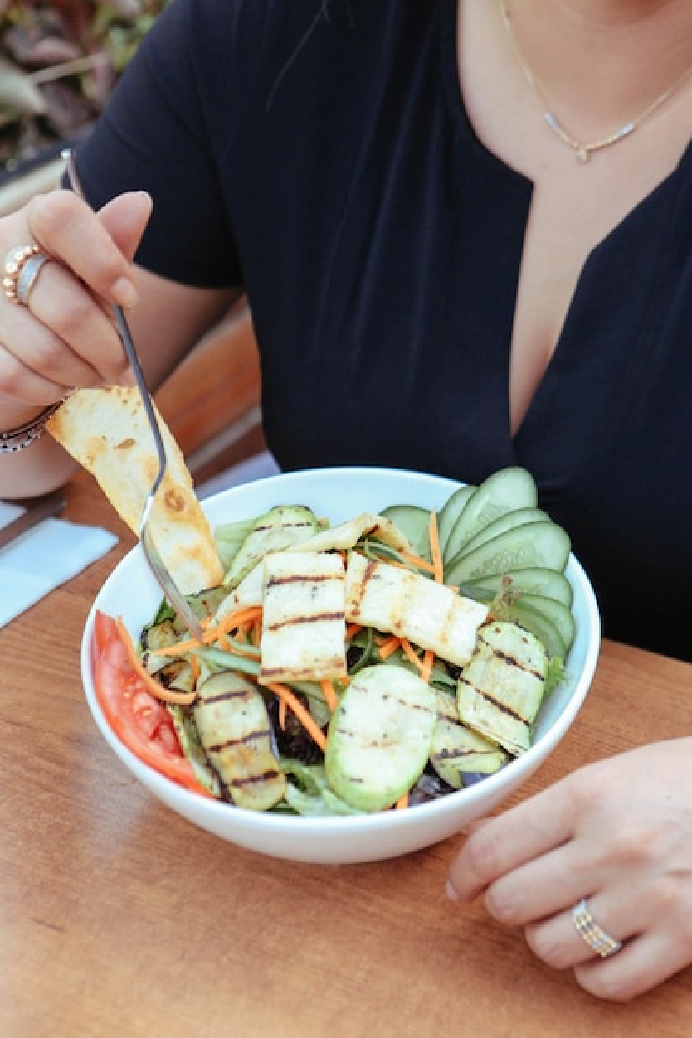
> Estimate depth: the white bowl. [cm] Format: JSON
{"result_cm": 58.0}
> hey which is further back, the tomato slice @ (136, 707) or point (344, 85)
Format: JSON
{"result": "point (344, 85)"}
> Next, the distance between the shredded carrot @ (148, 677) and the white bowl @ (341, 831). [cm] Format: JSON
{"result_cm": 11.7}
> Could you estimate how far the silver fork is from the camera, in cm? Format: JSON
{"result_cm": 66.1}
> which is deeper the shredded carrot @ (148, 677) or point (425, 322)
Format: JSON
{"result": "point (425, 322)"}
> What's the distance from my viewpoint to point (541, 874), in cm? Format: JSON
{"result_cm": 59.0}
